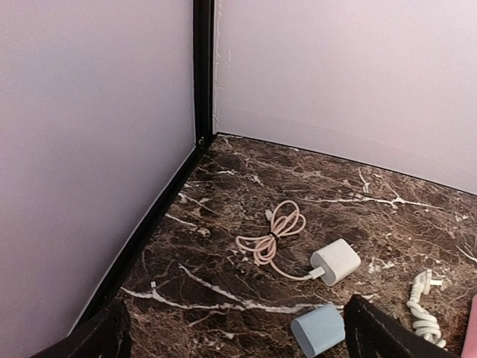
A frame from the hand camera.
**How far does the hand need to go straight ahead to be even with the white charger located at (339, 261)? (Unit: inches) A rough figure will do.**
5 in from the fingertips.

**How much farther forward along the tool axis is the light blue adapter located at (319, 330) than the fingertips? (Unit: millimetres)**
62 mm forward.

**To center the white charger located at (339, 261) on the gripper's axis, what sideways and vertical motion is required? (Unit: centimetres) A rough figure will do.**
In the gripper frame, pointing the fingers straight at the white charger located at (339, 261) calls for a shift of 12 cm to the right and 10 cm down.

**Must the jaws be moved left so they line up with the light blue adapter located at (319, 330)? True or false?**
False

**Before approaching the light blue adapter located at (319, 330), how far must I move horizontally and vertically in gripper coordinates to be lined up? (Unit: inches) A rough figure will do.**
Go 3 in to the right and 5 in down.

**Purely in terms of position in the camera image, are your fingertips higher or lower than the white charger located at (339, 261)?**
In the camera image, the fingertips appear lower than the white charger located at (339, 261).

